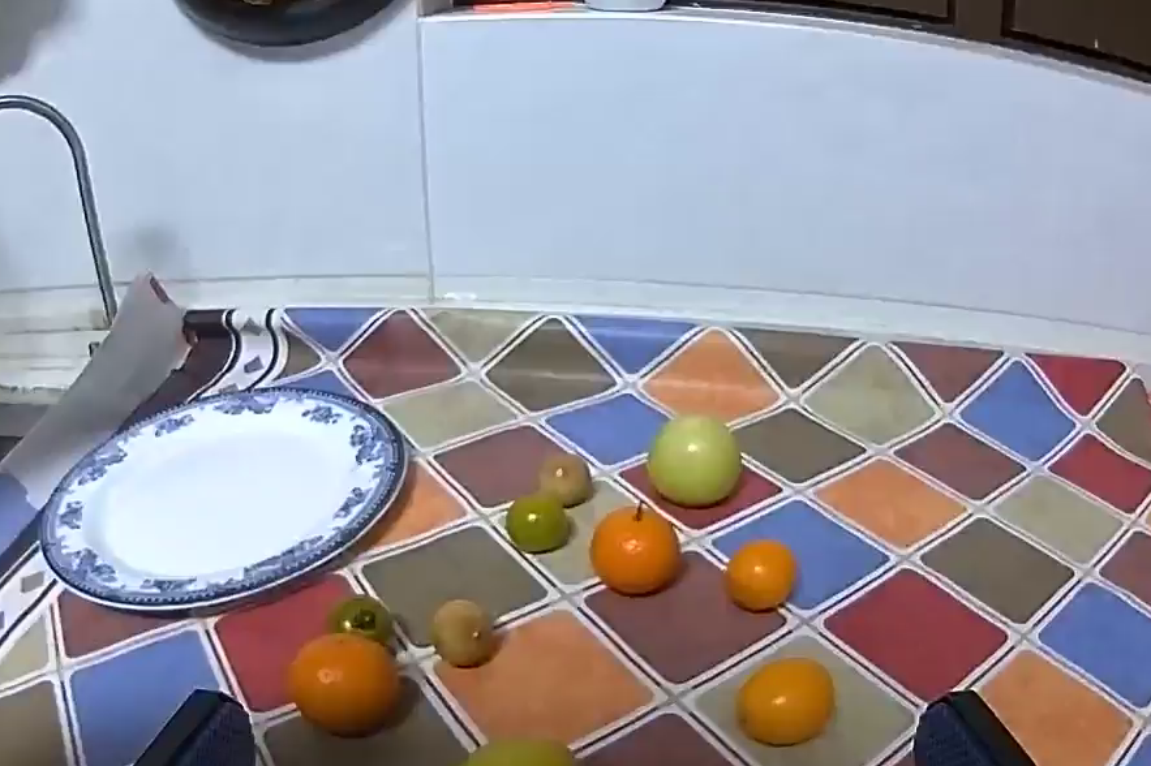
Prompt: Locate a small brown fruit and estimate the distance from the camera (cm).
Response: x=463, y=632, 32.3 centimetres

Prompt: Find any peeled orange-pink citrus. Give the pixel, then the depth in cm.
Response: not found

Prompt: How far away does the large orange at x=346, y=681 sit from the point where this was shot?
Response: 28.4 centimetres

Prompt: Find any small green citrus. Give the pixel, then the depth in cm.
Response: x=361, y=619, 32.3 centimetres

